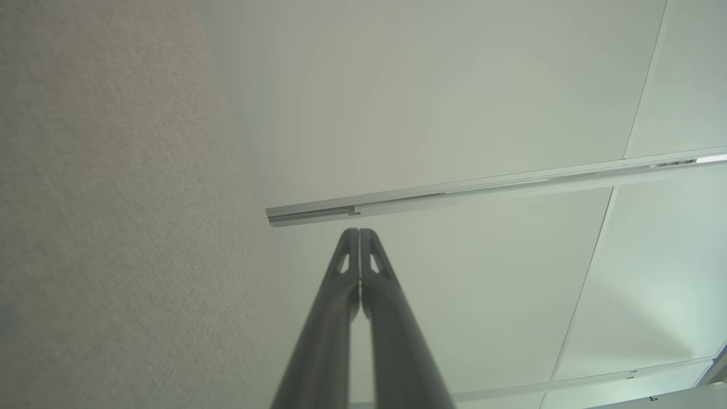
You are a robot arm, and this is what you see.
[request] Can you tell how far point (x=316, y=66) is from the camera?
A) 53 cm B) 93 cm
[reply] A) 53 cm
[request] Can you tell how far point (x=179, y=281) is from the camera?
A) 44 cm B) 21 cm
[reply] B) 21 cm
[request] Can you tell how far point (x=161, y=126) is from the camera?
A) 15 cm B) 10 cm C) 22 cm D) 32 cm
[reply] C) 22 cm
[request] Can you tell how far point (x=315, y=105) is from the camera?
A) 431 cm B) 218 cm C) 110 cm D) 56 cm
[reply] D) 56 cm
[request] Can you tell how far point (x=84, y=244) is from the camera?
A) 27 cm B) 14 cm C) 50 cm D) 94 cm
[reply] B) 14 cm
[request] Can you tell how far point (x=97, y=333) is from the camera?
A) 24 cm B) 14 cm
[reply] B) 14 cm
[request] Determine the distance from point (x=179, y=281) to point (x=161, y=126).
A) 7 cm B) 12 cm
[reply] B) 12 cm
